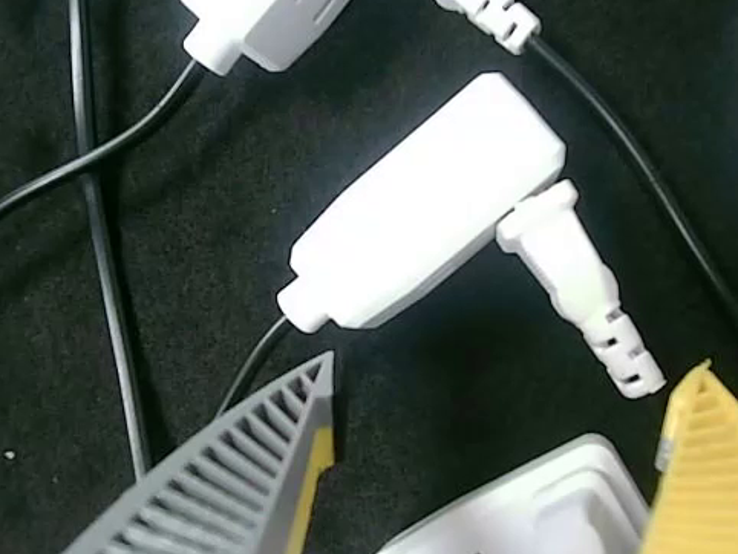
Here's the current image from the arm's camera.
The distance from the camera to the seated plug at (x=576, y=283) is 11.7 centimeters.
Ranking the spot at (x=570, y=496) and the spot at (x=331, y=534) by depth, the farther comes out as the spot at (x=331, y=534).
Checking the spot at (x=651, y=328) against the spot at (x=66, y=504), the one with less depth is the spot at (x=651, y=328).
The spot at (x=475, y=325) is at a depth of 13.7 centimeters.
